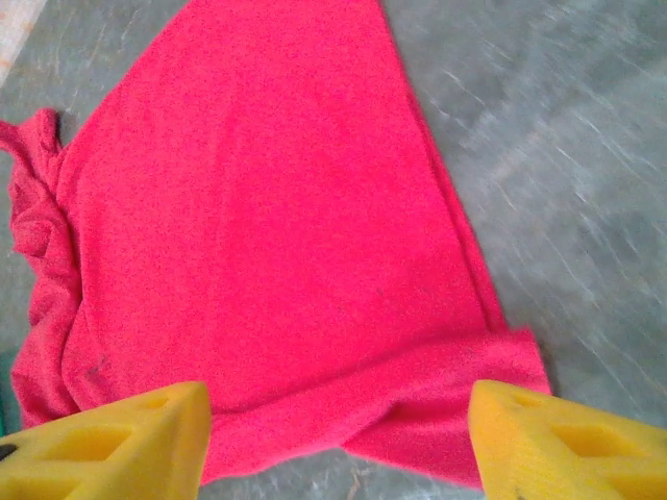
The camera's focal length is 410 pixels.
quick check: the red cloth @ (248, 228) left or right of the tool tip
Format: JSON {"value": "left"}
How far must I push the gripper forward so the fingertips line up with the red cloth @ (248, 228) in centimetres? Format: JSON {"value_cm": 19.0}
